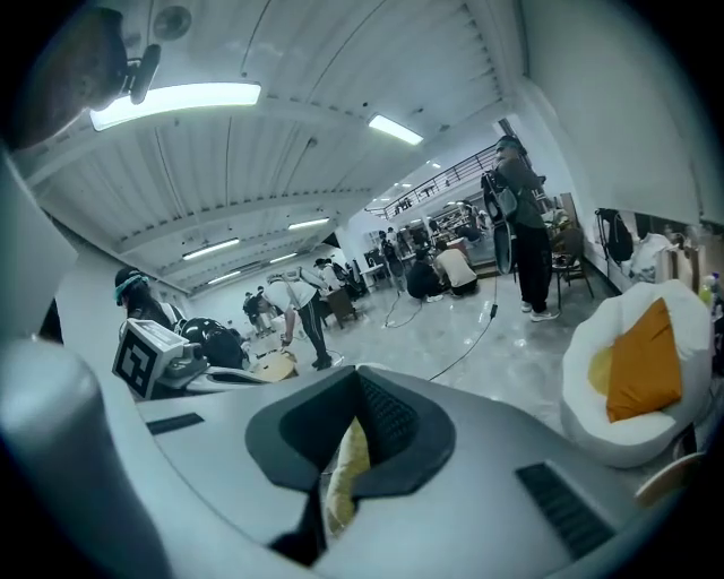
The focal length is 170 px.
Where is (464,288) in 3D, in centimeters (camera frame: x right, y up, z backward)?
(162.2, -7.0, -239.4)

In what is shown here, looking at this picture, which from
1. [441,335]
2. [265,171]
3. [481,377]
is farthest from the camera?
[265,171]

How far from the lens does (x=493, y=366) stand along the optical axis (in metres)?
1.042

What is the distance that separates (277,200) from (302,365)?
2.978 metres

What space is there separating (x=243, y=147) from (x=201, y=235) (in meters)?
2.324

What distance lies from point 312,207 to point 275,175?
176.4 centimetres

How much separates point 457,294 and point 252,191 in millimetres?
3785

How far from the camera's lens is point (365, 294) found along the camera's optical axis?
5.218 m

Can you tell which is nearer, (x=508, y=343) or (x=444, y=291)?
(x=508, y=343)

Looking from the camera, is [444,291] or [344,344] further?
[444,291]

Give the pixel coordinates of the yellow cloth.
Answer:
(343, 465)

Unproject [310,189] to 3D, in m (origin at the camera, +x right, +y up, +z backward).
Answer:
(-0.997, 1.962, -3.208)

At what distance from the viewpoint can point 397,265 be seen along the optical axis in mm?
4078

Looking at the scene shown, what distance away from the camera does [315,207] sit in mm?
4138

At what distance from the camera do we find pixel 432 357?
4.933 feet

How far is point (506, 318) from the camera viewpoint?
1463 millimetres

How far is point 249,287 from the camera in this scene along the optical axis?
4739mm

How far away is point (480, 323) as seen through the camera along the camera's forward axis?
1.624 metres
